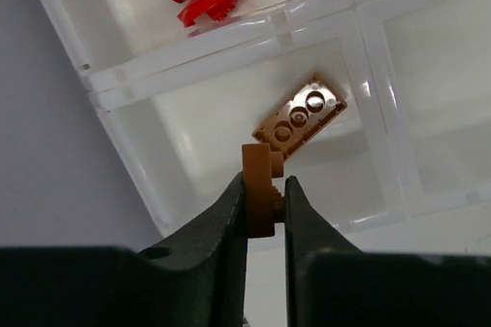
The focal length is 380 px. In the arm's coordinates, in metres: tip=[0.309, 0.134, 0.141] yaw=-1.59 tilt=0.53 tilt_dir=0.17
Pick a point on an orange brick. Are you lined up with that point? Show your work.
Orange brick: pixel (301, 116)
Going straight down, the gripper lands at: (268, 181)
Offset right in the picture ≈ 0.002 m
Offset up in the picture ≈ -0.013 m (measured parallel to the ground, though from here the point appears above the landing spot)
Picture right, in the arm's axes = (cos(yaw), sin(yaw)) = (cos(-1.59), sin(-1.59)) = (-0.019, -1.000)
Picture up, in the arm's axes = (-sin(yaw), cos(yaw)) = (1.000, -0.019)
Move = offset right · picture right + offset up · picture up = 0.002 · (-0.019, -1.000) + (-0.013) · (1.000, -0.019) = (-0.013, -0.002) m
New position = tip + move = (0.309, 0.134) + (-0.013, -0.002) = (0.296, 0.132) m
Distance to move = √((-0.013)² + (-0.002)²) = 0.013 m
Lined up (within 0.02 m)? 0.013 < 0.02, so yes
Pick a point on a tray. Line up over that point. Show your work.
Tray: pixel (355, 71)
Going straight down, the gripper lands at: (268, 181)
Offset right in the picture ≈ 0.033 m
Offset up in the picture ≈ 0.034 m
Picture right, in the arm's axes = (cos(yaw), sin(yaw)) = (cos(-1.59), sin(-1.59)) = (-0.019, -1.000)
Picture up, in the arm's axes = (-sin(yaw), cos(yaw)) = (1.000, -0.019)
Move = offset right · picture right + offset up · picture up = 0.033 · (-0.019, -1.000) + 0.034 · (1.000, -0.019) = (0.033, -0.034) m
New position = tip + move = (0.309, 0.134) + (0.033, -0.034) = (0.342, 0.100) m
Distance to move = √(0.033² + (-0.034)²) = 0.047 m
Lined up already (within 0.02 m)? 0.047 ≥ 0.02, so no
